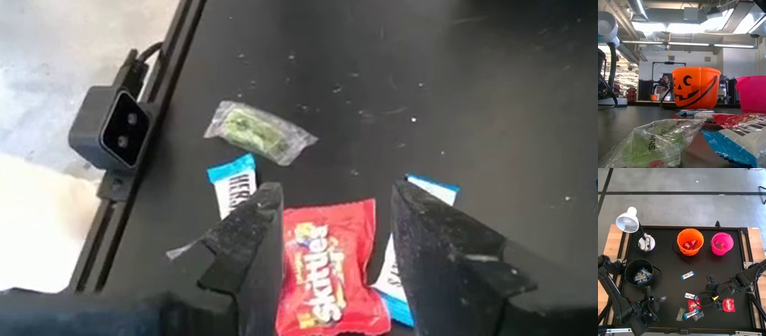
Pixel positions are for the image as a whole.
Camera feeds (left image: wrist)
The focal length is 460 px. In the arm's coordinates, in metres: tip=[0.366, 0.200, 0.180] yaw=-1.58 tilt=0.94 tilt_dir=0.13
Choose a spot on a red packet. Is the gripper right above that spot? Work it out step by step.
Red packet: pixel (329, 270)
Spot straight below the gripper: (369, 326)
Gap right in the picture ≈ -0.020 m
Gap up in the picture ≈ 0.030 m
Picture right, in the arm's axes = (cos(yaw), sin(yaw)) = (cos(-1.58), sin(-1.58)) = (-0.009, -1.000)
Picture up, in the arm's axes = (-sin(yaw), cos(yaw)) = (1.000, -0.009)
Move = gap right * picture right + gap up * picture up = -0.020 * (-0.009, -1.000) + 0.030 * (1.000, -0.009) = (0.030, 0.020) m
Goal = tip + move = (0.366, 0.200) + (0.030, 0.020) = (0.396, 0.220) m
Length of the move = sqrt(0.030^2 + 0.020^2) = 0.036 m
Lined up (within 0.02 m)? 0.036 >= 0.02, so no
